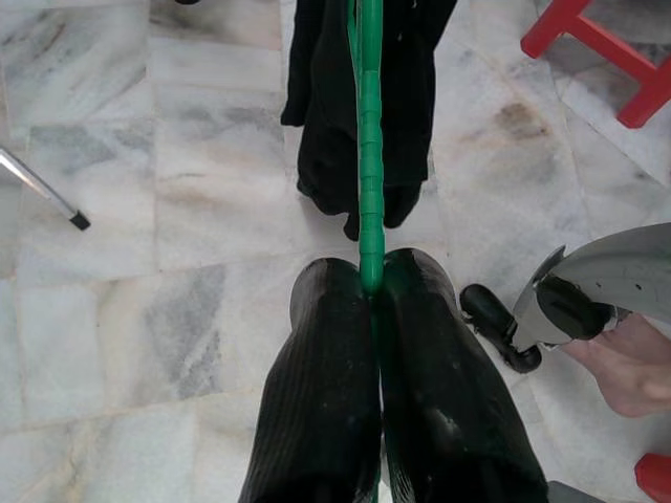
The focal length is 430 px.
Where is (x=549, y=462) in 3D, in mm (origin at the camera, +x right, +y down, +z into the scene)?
(381, 389, 762)

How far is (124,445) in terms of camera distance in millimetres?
746

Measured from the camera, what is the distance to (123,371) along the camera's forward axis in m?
0.78

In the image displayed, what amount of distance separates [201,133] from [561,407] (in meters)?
0.91

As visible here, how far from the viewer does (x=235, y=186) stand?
883 mm

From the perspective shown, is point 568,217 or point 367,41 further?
point 568,217

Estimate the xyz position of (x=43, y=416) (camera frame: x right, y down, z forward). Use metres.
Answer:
(-0.535, 0.302, 0.752)

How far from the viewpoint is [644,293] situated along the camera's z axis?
36.6 cm

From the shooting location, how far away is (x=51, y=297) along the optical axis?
31.70 inches

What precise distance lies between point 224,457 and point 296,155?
606mm

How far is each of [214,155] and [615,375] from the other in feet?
2.74

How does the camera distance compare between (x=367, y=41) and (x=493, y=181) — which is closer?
(x=367, y=41)

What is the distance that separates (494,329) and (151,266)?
669 millimetres

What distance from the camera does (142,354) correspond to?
78.7 cm

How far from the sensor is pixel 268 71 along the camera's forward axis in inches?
37.64

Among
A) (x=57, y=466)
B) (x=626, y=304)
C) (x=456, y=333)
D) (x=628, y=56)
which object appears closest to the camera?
(x=456, y=333)

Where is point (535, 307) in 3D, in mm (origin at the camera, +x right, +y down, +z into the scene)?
(251, 75, 543)

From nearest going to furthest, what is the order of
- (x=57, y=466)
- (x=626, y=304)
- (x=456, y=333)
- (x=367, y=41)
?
(x=456, y=333)
(x=367, y=41)
(x=626, y=304)
(x=57, y=466)

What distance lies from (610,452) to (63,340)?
104.5 cm

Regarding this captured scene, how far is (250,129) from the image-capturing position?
0.92 meters

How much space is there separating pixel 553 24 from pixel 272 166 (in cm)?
70.0

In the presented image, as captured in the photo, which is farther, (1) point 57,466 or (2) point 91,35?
(2) point 91,35

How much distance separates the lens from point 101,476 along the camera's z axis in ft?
2.40
